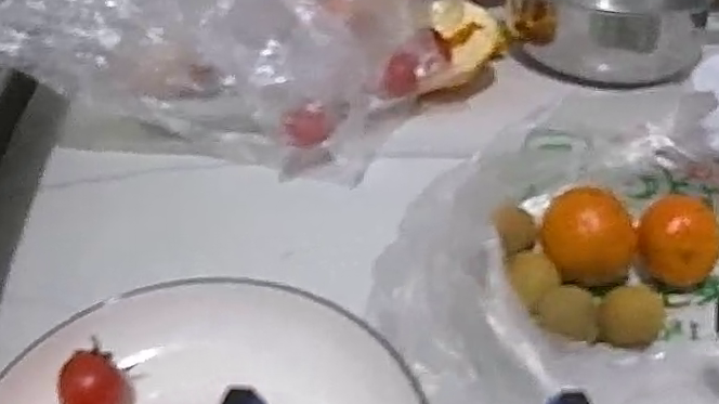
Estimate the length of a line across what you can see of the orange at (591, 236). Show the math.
True size ≈ 4.2 cm
Opposite edges: (539, 236), (635, 236)
Size in pixels = 635 - 539 = 96 px
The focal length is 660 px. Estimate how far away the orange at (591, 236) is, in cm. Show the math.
Depth = focal length · true size / size in pixels = 660 · 4.2 / 96 = 28.9 cm
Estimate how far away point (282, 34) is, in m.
0.362
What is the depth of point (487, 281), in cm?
22.6
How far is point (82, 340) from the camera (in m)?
0.246
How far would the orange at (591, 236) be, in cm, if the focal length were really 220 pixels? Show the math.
Depth = focal length · true size / size in pixels = 220 · 4.2 / 96 = 9.6 cm
